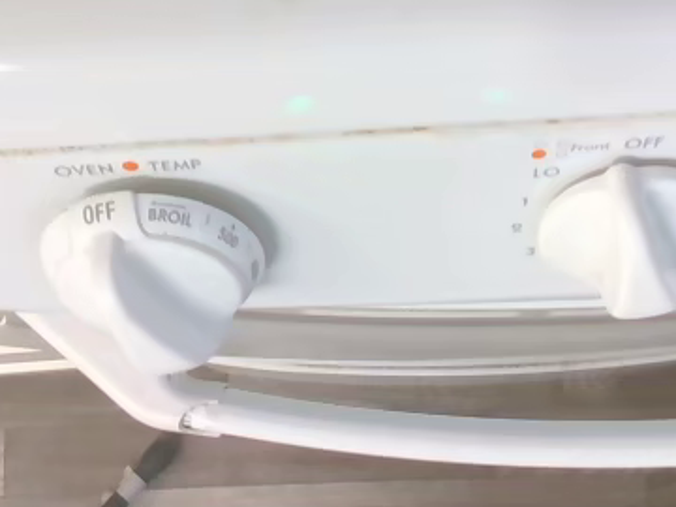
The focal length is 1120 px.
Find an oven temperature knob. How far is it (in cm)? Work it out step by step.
Pixel: (138, 276)
Edge pixels: (78, 203), (229, 327)
Apparent size = sqrt((229 - 78)**2 + (327 - 203)**2) = 195 px
Physical size ~ 5.5 cm
Depth = focal length * physical size / apparent size = 1120 * 5.5 / 195 = 31.6 cm
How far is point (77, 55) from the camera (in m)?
0.26
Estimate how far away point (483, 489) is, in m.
1.15
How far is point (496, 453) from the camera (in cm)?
38.6
